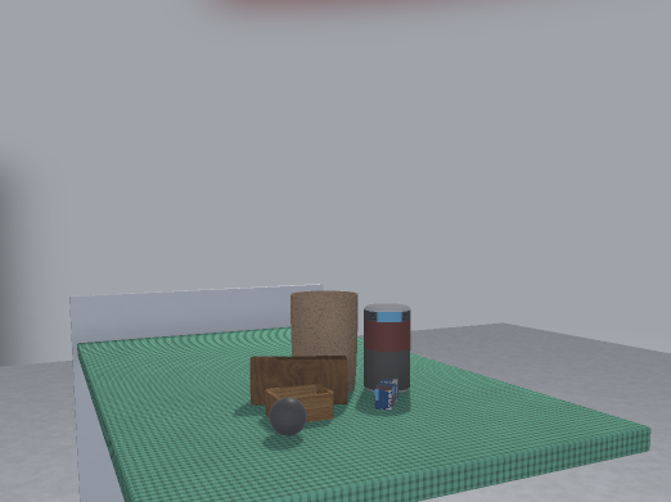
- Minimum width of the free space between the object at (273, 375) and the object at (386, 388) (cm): 3.8
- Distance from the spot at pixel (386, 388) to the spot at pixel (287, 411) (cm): 17.4
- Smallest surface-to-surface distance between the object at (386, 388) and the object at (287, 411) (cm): 12.7
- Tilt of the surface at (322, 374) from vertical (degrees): 0
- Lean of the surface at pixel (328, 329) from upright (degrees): 1
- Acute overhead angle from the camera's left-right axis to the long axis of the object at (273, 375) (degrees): 4
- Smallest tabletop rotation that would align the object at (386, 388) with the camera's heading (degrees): 15
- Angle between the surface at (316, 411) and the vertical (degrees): 0
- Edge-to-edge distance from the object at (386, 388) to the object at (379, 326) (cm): 1.0
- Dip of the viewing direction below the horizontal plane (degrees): 2
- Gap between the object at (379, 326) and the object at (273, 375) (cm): 4.9
